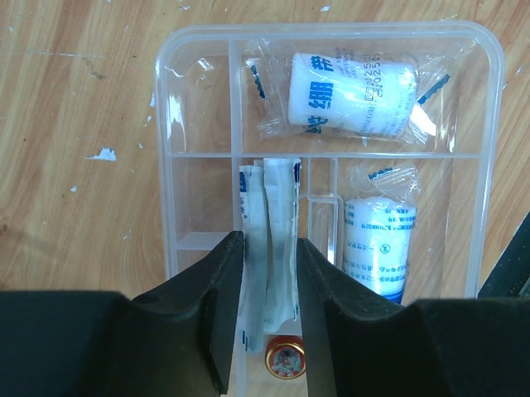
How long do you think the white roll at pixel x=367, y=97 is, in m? 0.054 metres.
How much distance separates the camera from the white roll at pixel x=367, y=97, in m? 0.135 metres.
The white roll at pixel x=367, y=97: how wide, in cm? 2.9 centimetres.
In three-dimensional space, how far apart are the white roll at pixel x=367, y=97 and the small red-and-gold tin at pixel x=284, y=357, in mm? 150 millimetres.
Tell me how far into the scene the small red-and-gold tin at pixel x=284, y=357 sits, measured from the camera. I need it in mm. 189 millimetres.
